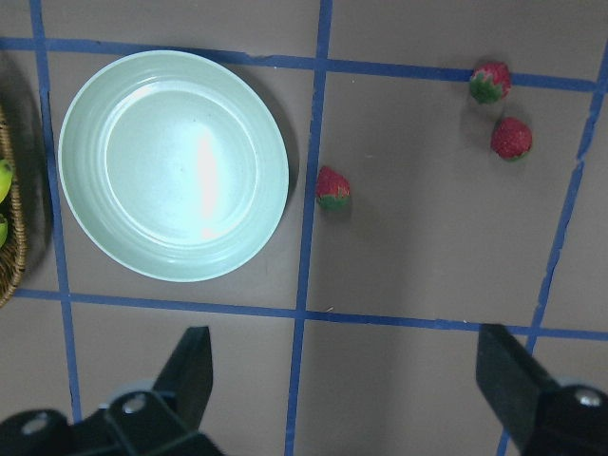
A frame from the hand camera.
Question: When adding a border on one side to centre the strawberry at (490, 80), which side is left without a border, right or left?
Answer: left

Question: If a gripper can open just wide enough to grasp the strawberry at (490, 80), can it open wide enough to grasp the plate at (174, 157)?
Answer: no

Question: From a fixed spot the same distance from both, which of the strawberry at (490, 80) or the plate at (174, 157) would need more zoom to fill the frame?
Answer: the strawberry

